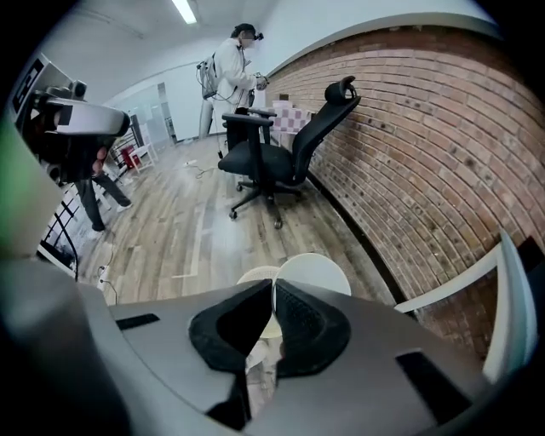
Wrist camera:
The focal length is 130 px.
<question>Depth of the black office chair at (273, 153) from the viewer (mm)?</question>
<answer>937 mm</answer>
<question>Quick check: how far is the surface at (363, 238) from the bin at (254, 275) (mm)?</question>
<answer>858 mm</answer>
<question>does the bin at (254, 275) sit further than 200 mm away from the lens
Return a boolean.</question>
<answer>true</answer>
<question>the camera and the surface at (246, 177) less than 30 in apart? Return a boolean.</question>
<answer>false</answer>
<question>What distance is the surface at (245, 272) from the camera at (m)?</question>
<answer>0.762 m</answer>
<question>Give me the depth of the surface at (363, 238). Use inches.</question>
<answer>34.6 in</answer>
